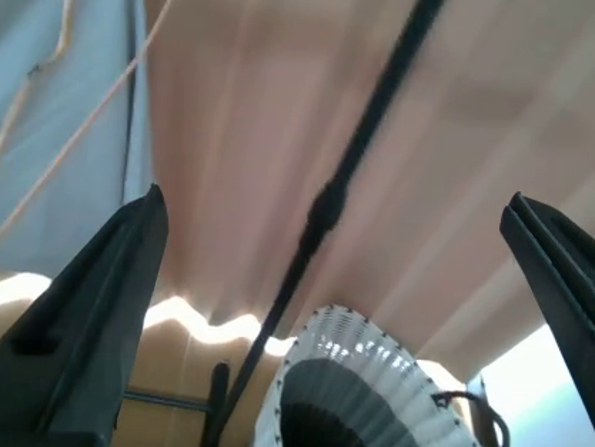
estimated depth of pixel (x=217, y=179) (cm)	85
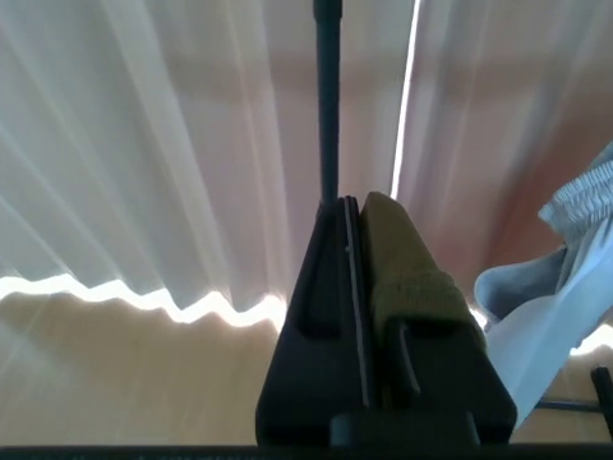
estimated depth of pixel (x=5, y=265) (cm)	137
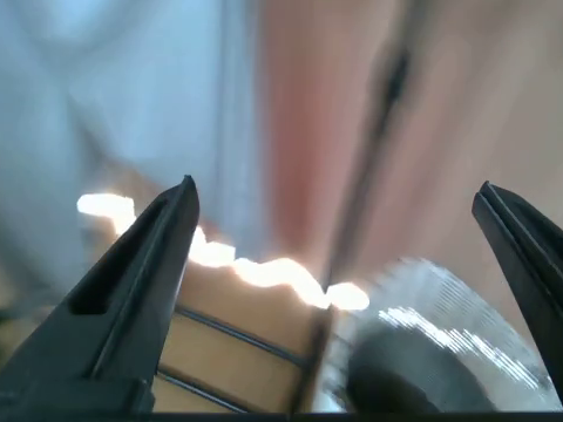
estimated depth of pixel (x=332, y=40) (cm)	63
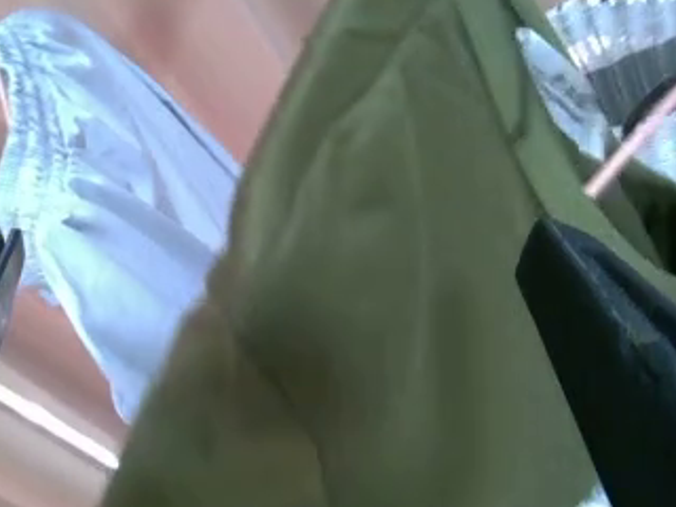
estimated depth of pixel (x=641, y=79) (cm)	120
